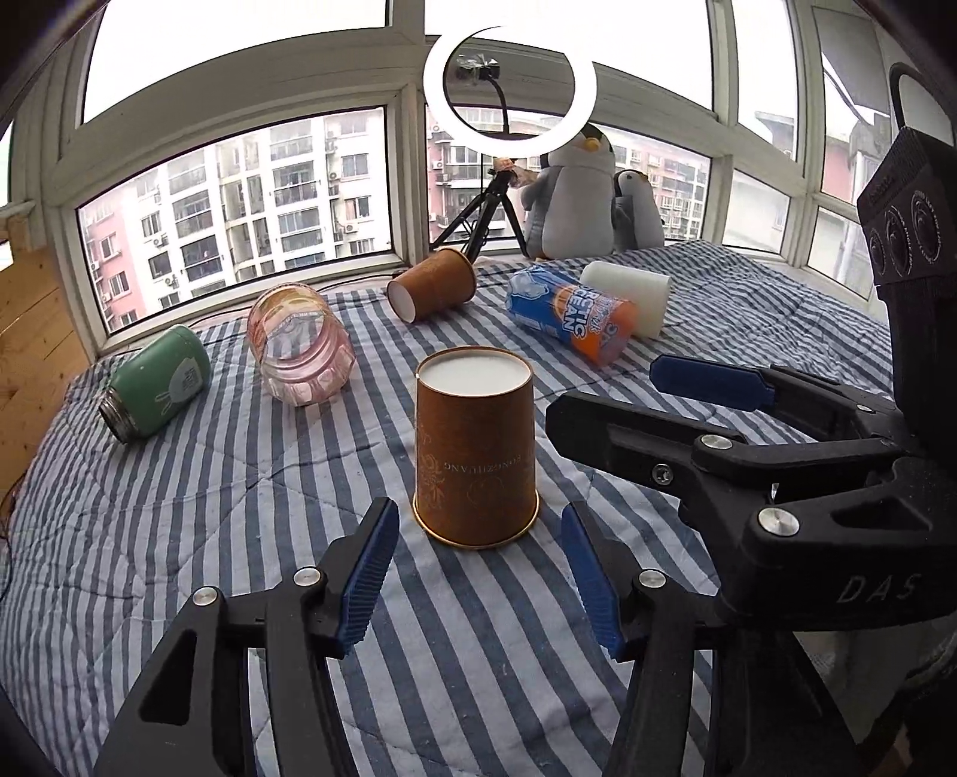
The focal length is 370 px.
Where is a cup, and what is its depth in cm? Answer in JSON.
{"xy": [476, 453], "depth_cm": 15.9}
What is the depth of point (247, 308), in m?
0.504
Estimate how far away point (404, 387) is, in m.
0.310
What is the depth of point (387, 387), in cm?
30.9
